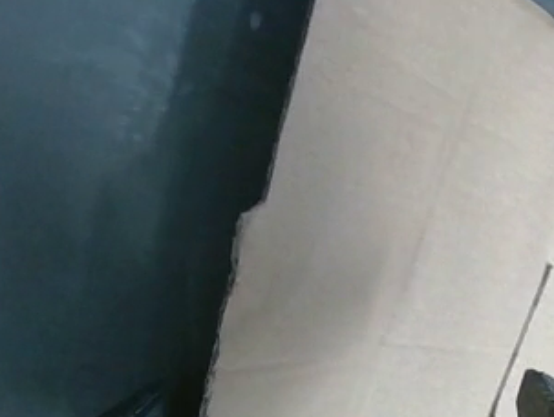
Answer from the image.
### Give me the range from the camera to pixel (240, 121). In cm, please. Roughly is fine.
Estimated at 14 centimetres.

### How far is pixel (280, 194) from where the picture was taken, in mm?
146 millimetres or so.

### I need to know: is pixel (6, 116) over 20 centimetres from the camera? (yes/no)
No.

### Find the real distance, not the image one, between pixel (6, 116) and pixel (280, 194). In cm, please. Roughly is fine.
Just about 5 centimetres.

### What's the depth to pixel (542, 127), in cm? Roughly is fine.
About 19 centimetres from the camera.

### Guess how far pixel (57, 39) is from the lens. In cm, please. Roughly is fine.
It's roughly 12 centimetres from the lens.

